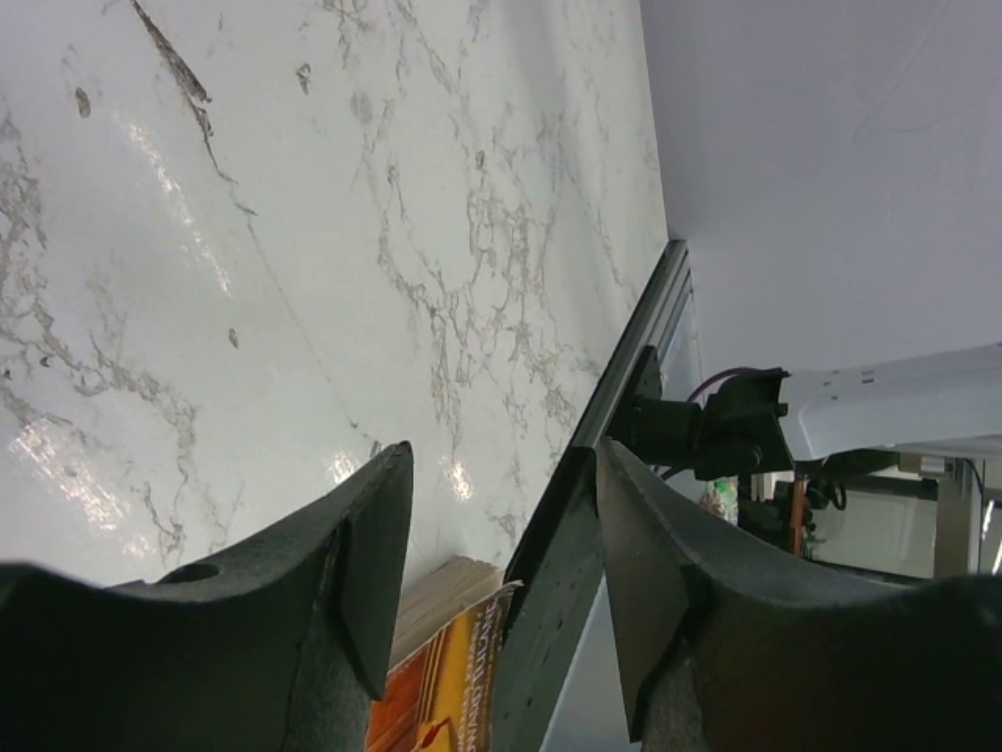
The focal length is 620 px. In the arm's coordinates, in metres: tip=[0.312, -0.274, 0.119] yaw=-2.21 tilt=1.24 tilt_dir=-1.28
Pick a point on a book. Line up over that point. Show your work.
Book: pixel (432, 708)
Going straight down, the gripper lands at: (219, 432)
Gap right in the image ≈ 0.098 m
Gap up in the image ≈ -0.139 m
Image right, in the arm's axes = (cos(yaw), sin(yaw)) = (cos(-2.21), sin(-2.21)) = (-0.597, -0.803)
Image up, in the arm's axes = (-sin(yaw), cos(yaw)) = (0.803, -0.597)
Move = gap right * image right + gap up * image up = 0.098 * (-0.597, -0.803) + (-0.139) * (0.803, -0.597) = (-0.170, 0.004) m
Target = tip + move = (0.312, -0.274) + (-0.170, 0.004) = (0.142, -0.270) m
Distance to move = sqrt((-0.170)^2 + 0.004^2) = 0.170 m
Lined up before moving (within 0.02 m)? 0.170 >= 0.02, so no
